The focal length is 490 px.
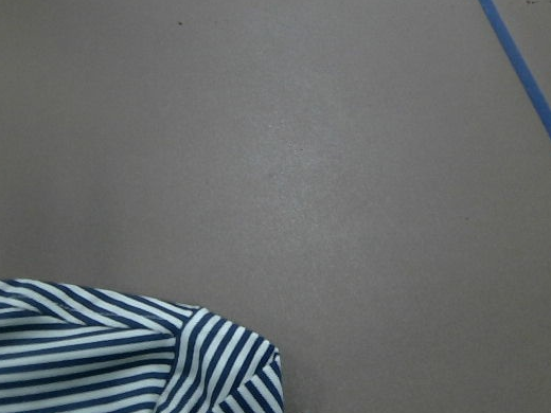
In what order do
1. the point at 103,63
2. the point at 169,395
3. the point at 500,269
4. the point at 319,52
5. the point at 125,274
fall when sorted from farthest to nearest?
the point at 319,52
the point at 103,63
the point at 500,269
the point at 125,274
the point at 169,395

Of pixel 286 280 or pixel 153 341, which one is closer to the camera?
pixel 153 341

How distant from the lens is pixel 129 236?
9.44 inches

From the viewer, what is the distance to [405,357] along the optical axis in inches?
8.85

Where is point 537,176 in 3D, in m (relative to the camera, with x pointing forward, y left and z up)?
(0.282, -0.149, 0.017)

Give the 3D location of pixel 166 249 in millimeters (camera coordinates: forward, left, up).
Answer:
(239, 53, -21)

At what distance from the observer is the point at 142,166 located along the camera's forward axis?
26.0 cm

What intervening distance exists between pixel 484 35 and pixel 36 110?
0.953 feet

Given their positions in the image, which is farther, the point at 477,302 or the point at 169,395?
the point at 477,302

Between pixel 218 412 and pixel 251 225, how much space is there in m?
0.092

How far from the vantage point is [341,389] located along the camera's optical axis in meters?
0.215

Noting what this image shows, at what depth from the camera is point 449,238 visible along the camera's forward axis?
258mm

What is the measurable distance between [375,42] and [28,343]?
266mm

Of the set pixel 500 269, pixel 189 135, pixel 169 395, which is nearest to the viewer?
pixel 169 395

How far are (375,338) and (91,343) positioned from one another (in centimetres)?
12.6

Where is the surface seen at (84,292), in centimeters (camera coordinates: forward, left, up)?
(22.2, 8.7, -3.9)

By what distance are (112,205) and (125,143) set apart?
0.039 m

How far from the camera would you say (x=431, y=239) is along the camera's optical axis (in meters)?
0.256

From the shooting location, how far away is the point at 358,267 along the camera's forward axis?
0.802 feet

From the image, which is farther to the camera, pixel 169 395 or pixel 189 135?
pixel 189 135

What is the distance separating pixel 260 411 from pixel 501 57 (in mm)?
273

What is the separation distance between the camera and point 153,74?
0.960 ft

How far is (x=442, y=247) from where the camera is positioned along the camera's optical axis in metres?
0.255
